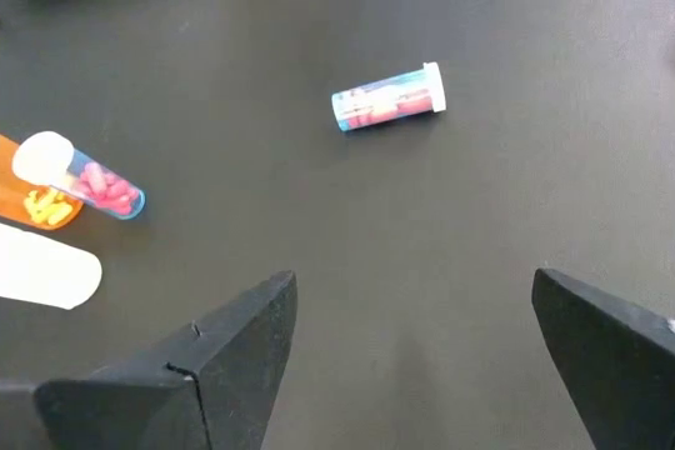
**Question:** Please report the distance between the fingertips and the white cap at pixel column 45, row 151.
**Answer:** 8.2 inches

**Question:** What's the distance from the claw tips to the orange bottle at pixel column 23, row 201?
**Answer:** 10.2 inches

